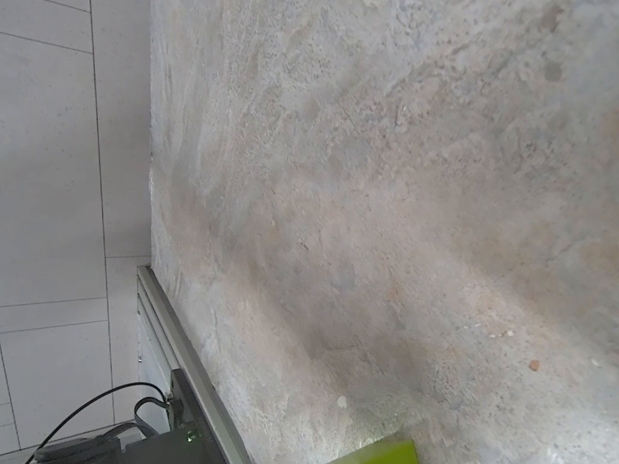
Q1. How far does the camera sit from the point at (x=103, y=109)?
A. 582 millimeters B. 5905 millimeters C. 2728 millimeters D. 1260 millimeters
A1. A.

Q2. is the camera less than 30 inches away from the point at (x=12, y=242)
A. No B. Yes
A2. B.

